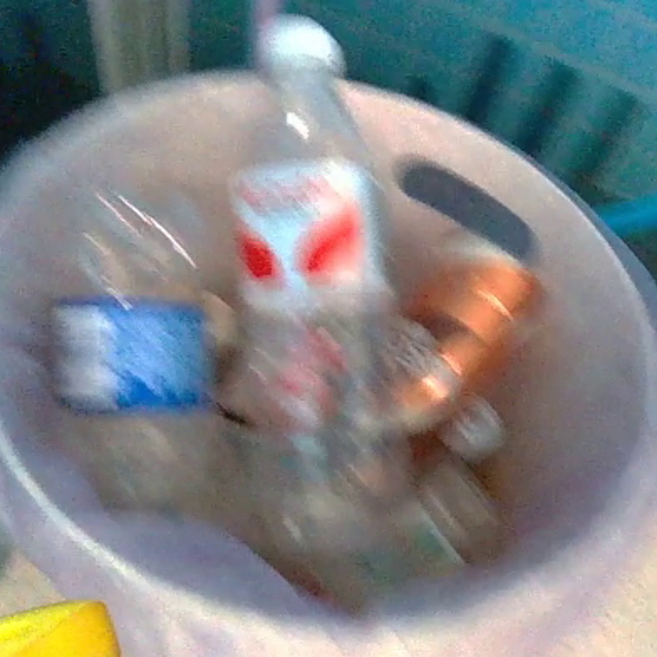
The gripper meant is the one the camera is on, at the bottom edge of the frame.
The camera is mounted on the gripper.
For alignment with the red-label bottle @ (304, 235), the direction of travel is left.
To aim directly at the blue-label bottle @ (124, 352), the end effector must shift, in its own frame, down.
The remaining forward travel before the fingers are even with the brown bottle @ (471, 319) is 9.1 inches.
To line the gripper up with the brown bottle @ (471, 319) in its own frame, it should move 0.6 inches right and 1.4 inches down.
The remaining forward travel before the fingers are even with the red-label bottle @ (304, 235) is 7.4 inches.
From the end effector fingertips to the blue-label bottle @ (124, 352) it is 7.7 inches.
